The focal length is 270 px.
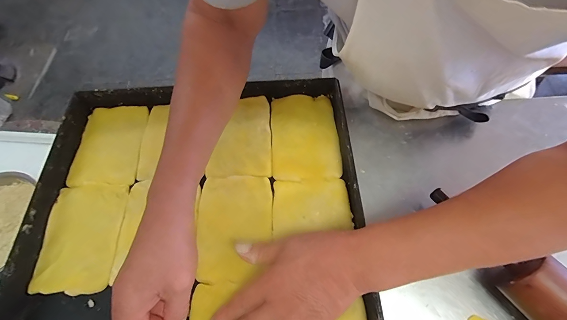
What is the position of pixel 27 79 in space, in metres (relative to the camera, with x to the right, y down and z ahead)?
(-1.392, -0.439, 1.475)

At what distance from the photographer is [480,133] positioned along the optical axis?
404 millimetres

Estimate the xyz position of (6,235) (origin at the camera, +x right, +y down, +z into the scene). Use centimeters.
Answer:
(-39.1, 10.6, 38.3)

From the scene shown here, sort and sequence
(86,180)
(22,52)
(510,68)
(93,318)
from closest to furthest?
(510,68) < (93,318) < (86,180) < (22,52)

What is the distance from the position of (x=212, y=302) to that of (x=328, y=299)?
5.48 inches

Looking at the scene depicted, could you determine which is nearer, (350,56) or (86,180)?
(350,56)

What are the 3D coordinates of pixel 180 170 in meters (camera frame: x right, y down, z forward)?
(-0.102, 0.010, 0.268)

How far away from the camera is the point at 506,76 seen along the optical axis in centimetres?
28.4

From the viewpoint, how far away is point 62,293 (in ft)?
1.026

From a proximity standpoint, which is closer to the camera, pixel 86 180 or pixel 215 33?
pixel 215 33

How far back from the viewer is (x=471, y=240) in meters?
0.219

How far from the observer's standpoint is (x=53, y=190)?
0.361 metres

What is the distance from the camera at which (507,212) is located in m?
0.213

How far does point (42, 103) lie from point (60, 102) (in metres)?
0.084

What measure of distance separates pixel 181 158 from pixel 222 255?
13.2cm

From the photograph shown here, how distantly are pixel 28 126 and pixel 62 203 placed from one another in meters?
0.298

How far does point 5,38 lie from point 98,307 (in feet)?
6.583

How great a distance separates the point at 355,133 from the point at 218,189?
22.2 cm

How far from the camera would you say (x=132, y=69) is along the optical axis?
167.2 centimetres

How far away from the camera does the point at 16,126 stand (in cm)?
53.7

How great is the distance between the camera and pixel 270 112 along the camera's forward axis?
435mm

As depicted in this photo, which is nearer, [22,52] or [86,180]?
[86,180]

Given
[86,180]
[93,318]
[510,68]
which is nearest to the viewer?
[510,68]
